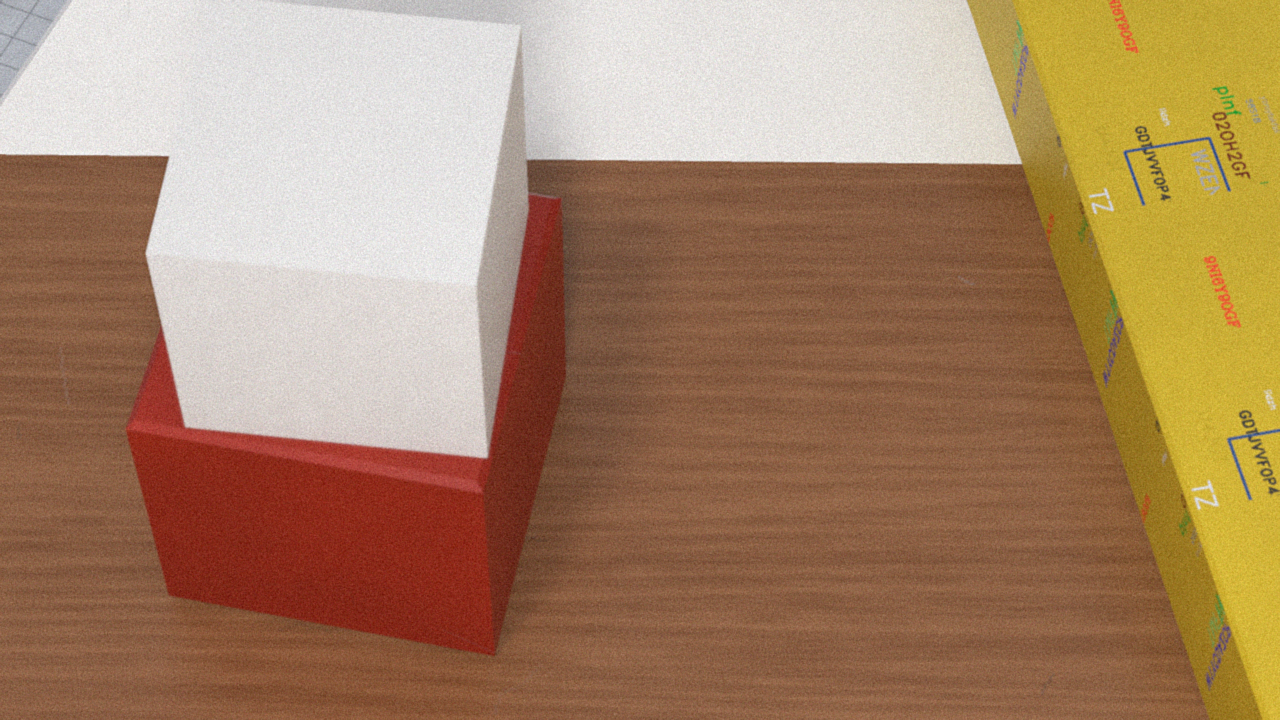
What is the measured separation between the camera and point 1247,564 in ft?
1.474

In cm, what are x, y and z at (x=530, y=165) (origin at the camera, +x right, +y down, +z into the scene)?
(-1.9, -3.3, 52.0)

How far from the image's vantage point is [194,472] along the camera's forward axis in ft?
1.435

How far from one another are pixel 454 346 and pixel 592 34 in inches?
5.69

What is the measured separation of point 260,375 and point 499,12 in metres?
0.141

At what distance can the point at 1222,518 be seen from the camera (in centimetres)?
45.3

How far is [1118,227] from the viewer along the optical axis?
1.582 feet

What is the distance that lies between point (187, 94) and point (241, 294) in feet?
0.097

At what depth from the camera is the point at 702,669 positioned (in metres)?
0.468

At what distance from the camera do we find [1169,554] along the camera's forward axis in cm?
47.0

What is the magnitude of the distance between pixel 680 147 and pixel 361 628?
0.107 meters

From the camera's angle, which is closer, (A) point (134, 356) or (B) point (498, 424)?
(B) point (498, 424)

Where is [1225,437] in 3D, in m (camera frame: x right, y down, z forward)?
(0.089, 0.012, 0.461)

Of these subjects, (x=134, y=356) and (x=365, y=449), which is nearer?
(x=365, y=449)

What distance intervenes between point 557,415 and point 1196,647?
0.357 feet

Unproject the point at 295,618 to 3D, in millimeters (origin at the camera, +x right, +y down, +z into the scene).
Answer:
(-54, 40, 471)

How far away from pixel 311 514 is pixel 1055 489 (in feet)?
0.404

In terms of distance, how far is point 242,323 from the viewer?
0.405 m

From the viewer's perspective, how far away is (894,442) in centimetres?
49.0

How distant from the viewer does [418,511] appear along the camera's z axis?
0.434 m

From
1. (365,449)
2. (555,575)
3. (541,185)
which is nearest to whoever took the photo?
(365,449)

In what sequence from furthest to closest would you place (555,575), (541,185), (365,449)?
(541,185) → (555,575) → (365,449)

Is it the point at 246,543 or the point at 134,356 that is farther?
the point at 134,356
